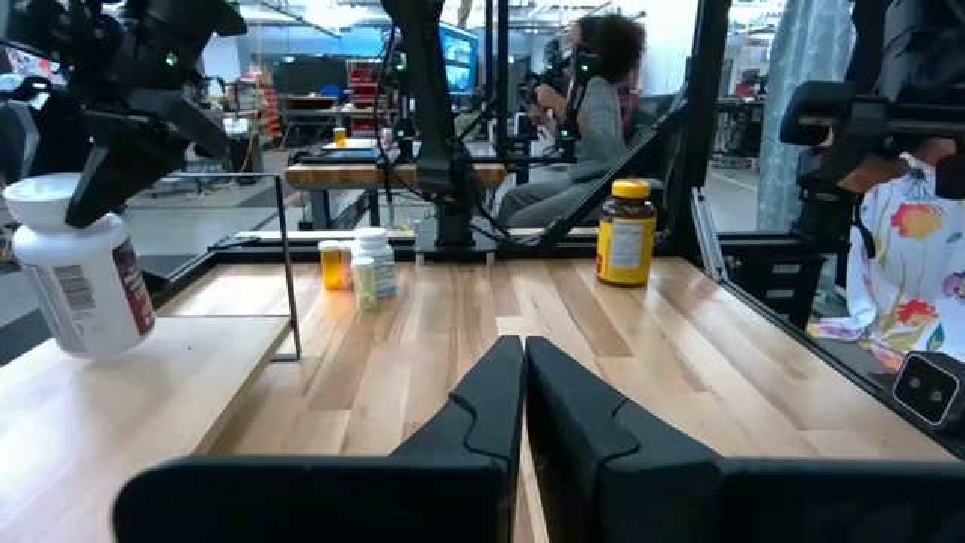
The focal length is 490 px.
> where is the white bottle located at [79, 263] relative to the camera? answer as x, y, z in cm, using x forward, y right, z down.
(34.9, -29.4, -0.9)
